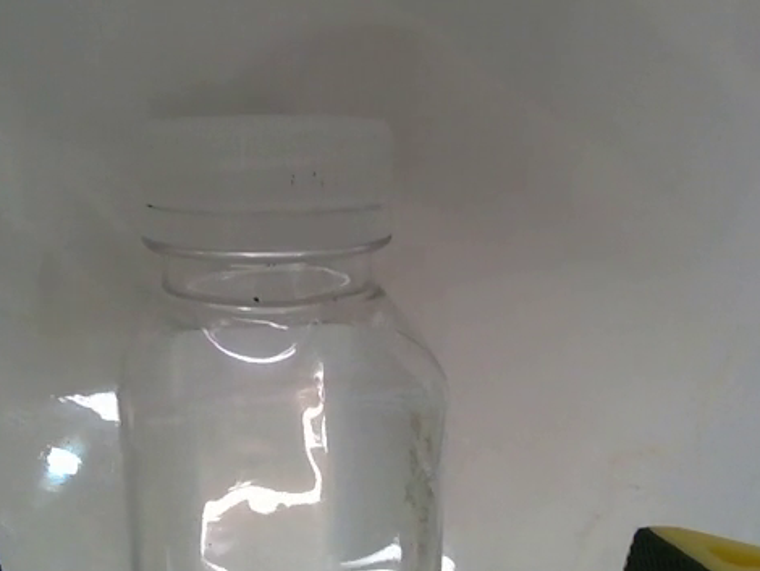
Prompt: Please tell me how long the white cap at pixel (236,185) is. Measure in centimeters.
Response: My estimate is 5.4 cm.

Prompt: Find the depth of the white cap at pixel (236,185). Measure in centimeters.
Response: 13.7 cm, roughly.

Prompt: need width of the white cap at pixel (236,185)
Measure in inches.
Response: My estimate is 1.2 in.

